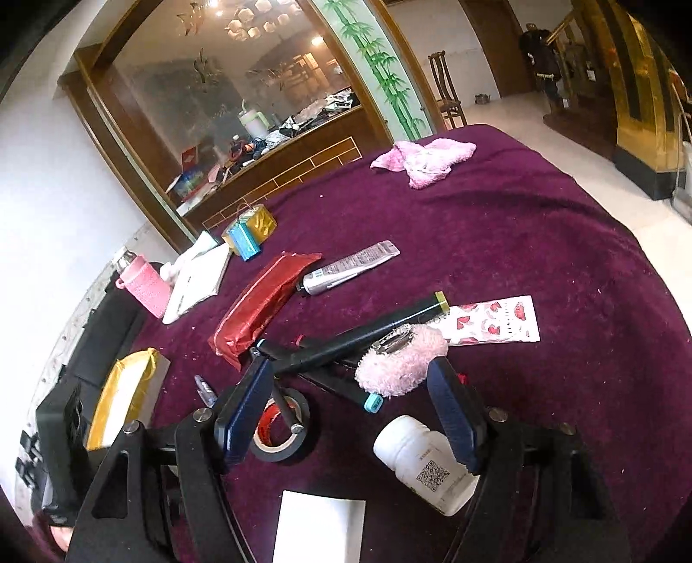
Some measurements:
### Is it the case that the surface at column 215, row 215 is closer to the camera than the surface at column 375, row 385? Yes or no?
no

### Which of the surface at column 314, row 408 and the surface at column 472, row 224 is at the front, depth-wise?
the surface at column 314, row 408

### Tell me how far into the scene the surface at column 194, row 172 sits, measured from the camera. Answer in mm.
1173 mm

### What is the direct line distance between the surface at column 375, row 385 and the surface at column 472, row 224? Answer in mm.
196 mm

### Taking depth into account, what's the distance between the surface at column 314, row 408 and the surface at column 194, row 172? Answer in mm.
1478 mm

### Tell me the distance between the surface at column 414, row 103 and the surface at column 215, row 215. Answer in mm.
1173 mm

